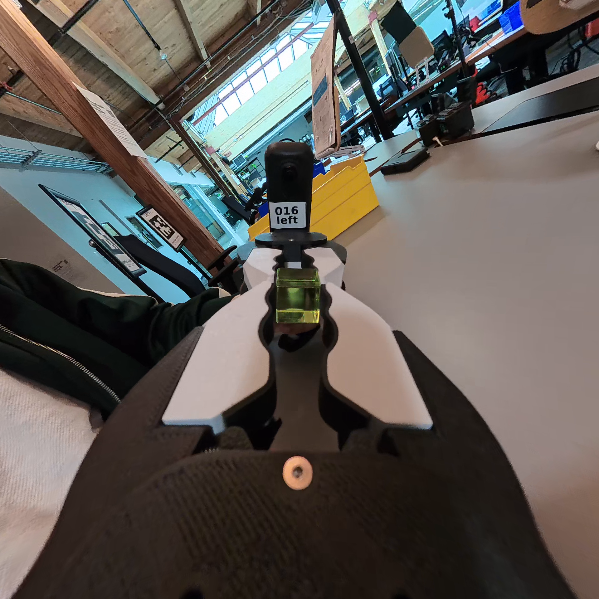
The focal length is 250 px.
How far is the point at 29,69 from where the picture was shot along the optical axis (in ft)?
4.521

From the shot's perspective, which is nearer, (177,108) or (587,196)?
(587,196)

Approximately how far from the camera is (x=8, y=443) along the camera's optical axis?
0.218 meters

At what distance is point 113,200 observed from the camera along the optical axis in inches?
186.63

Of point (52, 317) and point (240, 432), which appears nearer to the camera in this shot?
point (240, 432)

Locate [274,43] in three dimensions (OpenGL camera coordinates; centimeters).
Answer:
(-48.8, 504.4, -494.6)

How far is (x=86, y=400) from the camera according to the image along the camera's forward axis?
283mm

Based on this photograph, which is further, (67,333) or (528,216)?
(67,333)

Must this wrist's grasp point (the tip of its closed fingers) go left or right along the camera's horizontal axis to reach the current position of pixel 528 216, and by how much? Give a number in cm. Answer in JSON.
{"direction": "right", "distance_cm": 22.5}

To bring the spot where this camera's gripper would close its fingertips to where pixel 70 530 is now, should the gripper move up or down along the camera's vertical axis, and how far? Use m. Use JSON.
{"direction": "down", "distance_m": 0.049}

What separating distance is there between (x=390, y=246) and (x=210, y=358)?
0.339 metres

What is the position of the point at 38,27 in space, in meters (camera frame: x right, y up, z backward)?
(-2.598, 2.707, -2.505)

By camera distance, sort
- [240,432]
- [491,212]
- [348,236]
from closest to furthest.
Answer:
[240,432]
[491,212]
[348,236]

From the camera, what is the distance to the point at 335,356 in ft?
0.275

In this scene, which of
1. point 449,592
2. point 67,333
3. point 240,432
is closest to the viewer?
point 449,592

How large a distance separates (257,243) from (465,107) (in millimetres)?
585

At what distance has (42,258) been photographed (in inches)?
122.46

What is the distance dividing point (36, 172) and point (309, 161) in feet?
16.904

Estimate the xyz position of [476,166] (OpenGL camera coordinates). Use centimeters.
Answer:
(27.8, 20.9, -39.5)

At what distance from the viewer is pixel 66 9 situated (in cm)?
253.0

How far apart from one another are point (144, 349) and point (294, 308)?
35.1cm

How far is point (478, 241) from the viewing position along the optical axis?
26.1 centimetres

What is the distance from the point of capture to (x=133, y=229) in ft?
16.262

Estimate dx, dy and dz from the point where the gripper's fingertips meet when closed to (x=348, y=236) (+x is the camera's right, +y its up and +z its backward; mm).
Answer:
(97, 118, -351)

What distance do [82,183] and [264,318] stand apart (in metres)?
5.844

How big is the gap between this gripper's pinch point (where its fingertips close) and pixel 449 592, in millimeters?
122

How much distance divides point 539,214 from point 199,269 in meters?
1.778
